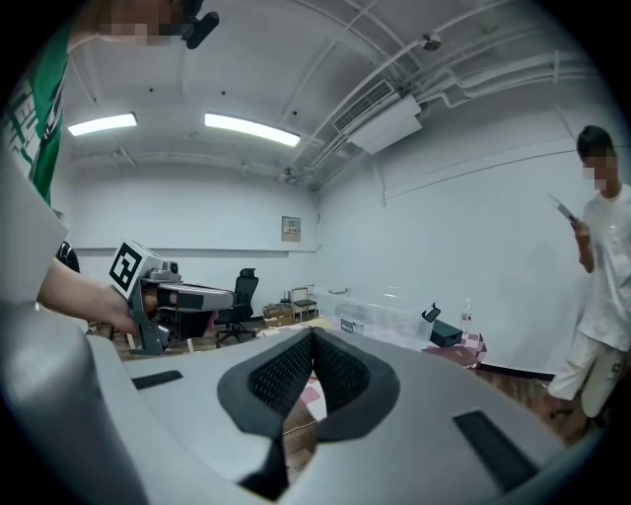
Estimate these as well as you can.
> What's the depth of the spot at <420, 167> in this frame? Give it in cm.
Approx. 154 centimeters.
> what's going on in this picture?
a fisheye view past a gripper's dark jaws into a white-walled room, with one person holding a handheld device on the left and another standing on the right looking at something in their hand.
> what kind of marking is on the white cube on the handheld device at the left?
a black and white square marker pattern
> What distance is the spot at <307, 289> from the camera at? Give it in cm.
Approx. 312 centimeters.
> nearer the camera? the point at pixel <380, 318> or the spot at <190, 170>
The point at pixel <380, 318>.
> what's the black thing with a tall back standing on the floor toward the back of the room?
an office chair
